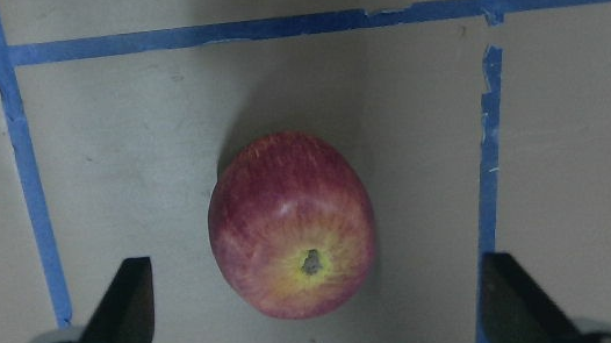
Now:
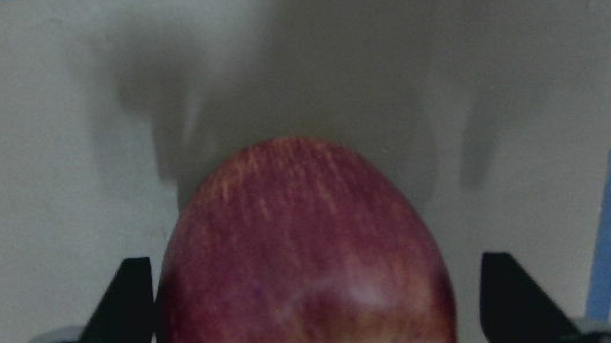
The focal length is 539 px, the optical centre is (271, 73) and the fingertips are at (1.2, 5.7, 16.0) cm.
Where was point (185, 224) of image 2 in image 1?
[232, 170]
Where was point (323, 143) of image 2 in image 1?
[311, 136]
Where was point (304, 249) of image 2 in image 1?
[300, 180]
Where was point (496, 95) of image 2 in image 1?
[406, 109]
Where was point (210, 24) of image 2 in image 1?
[241, 68]
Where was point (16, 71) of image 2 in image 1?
[130, 94]
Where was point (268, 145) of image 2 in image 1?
[281, 134]
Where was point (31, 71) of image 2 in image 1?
[138, 93]
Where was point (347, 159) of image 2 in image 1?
[324, 145]
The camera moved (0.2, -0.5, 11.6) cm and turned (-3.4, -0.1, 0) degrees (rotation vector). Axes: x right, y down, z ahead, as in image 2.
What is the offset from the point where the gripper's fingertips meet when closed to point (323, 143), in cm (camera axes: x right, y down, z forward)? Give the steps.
In image 1: (311, 136)
Lens distortion: small
Without the rotation = (311, 136) rotated by (3.4, 0.1, 0) degrees = (312, 104)
Shift in y = 104 - 143 = -39 px
Pixels from centre = 104 - 73 = 31 px
Depth = (focal length * move down - pixels from centre * move ahead) / shift = (539 * (-0.5) - 31 * 11.6) / (-39) = (-269.5 - 359.6) / (-39) = -629.1 / (-39) = 16.1 cm
Right of the camera = (x - centre x) * depth / focal length = (323 - 271) * 16.1 / 539 = 1.6 cm
Down from the camera = (y - centre y) * depth / focal length = (143 - 73) * 16.1 / 539 = 2.1 cm
Offset = (right, down, depth) - fingertips = (1.6, 2.1, 16.1) - (1.2, 5.7, 16.0) = (0.4, -3.6, 0.1) cm
Between the fingers? no
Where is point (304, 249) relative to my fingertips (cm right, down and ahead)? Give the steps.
In image 1: (300, 180)
Lens distortion: small
Without the rotation = (300, 180) rotated by (3.4, 0.1, 0) degrees = (301, 147)
Shift in y = 147 - 249 = -102 px
Pixels from centre = 147 - 73 = 74 px
Depth = (focal length * move down - pixels from centre * move ahead) / shift = (539 * (-0.5) - 74 * 11.6) / (-102) = (-269.5 - 858.4) / (-102) = -1127.9 / (-102) = 11.1 cm
Right of the camera = (x - centre x) * depth / focal length = (304 - 271) * 11.1 / 539 = 0.7 cm
Down from the camera = (y - centre y) * depth / focal length = (249 - 73) * 11.1 / 539 = 3.6 cm
Offset = (right, down, depth) - fingertips = (0.7, 3.6, 11.1) - (1.2, 5.7, 16.0) = (-0.5, -2.1, -4.9) cm
Between the fingers? no
